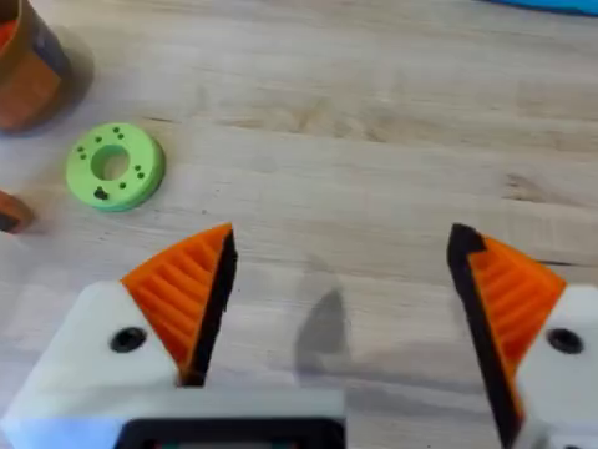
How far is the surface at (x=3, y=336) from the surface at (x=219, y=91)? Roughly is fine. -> 31 centimeters
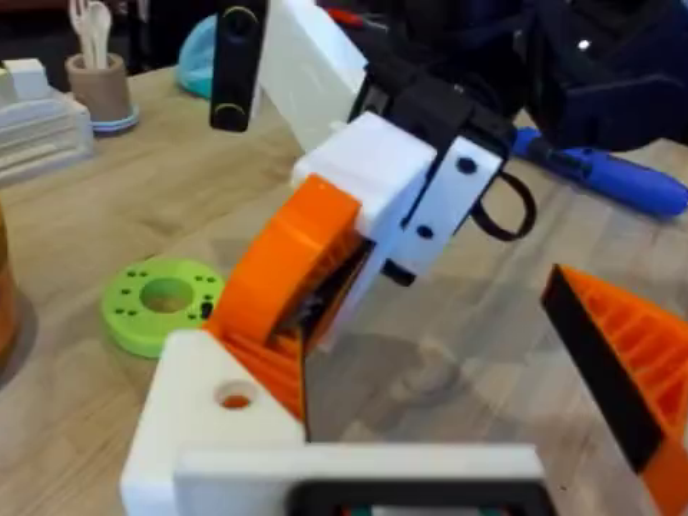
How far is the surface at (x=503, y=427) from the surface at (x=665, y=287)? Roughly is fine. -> 27 centimeters
